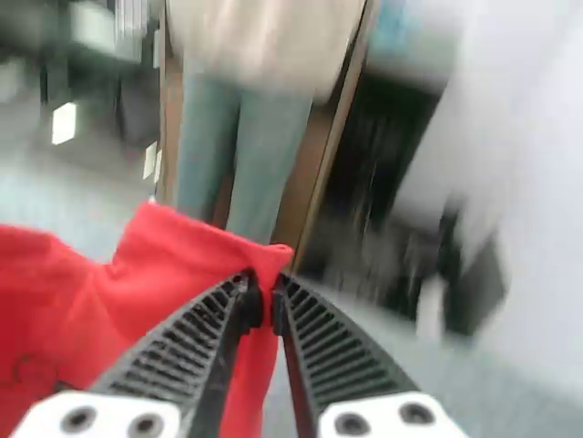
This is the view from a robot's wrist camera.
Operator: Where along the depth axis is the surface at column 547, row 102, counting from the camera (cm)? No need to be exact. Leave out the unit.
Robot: 120
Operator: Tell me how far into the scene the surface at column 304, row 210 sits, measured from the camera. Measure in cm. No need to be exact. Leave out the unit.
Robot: 134
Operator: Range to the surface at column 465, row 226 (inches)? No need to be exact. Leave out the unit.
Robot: 58
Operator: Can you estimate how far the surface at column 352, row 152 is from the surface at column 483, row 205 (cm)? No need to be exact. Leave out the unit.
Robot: 57
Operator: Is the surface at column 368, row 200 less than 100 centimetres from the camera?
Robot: no
